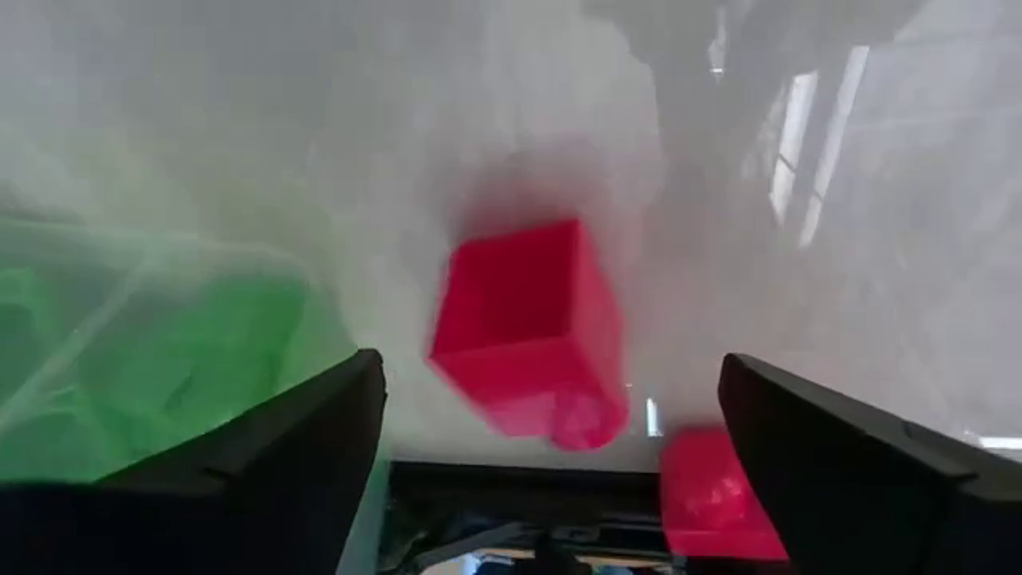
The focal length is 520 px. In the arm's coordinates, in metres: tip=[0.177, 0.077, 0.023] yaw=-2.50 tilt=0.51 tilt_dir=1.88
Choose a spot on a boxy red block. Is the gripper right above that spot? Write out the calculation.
Boxy red block: at (527, 326)
Where the gripper would land: (559, 375)
Gap right in the image ≈ -0.007 m
Gap up in the image ≈ 0.010 m
Image right, in the arm's axes = (cos(yaw), sin(yaw)) = (cos(-2.50), sin(-2.50)) = (-0.801, -0.598)
Image up, in the arm's axes = (-sin(yaw), cos(yaw)) = (0.598, -0.801)
Move = gap right · image right + gap up · image up = -0.007 · (-0.801, -0.598) + 0.010 · (0.598, -0.801) = (0.012, -0.004) m
Target = tip + move = (0.177, 0.077) + (0.012, -0.004) = (0.189, 0.073) m
Length of the move = √(0.012² + (-0.004)²) = 0.013 m
Lined up (within 0.02 m)? 0.013 < 0.02, so yes
